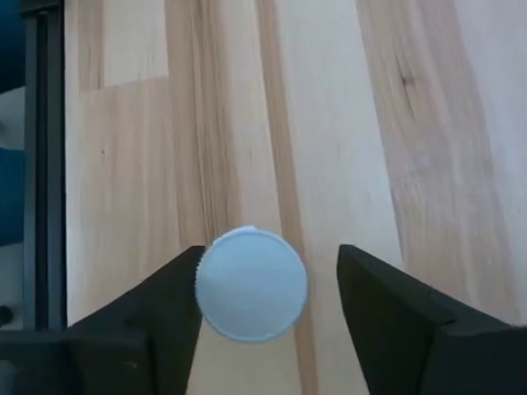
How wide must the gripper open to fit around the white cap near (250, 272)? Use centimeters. I'd put it at 2.5 cm.
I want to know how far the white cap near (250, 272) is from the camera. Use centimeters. It's roughly 8.1 cm from the lens.
